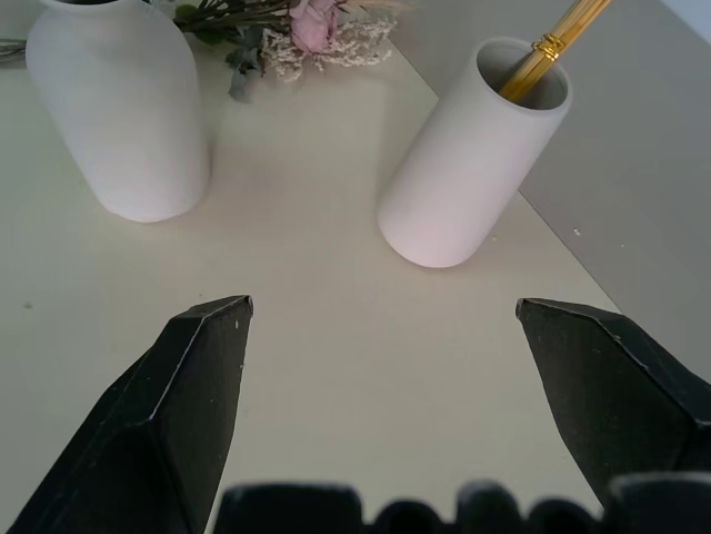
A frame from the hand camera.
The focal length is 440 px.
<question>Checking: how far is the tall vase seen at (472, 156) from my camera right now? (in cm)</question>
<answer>Somewhere near 22.5 cm.</answer>
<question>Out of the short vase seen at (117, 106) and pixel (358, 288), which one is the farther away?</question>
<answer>It's pixel (358, 288).</answer>
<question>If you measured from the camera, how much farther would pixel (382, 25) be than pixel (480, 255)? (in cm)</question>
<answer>7.1 cm, approximately.</answer>
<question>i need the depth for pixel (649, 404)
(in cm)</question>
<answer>Depth: 6.4 cm.</answer>
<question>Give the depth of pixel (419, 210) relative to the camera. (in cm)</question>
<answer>It's about 27.1 cm away.</answer>
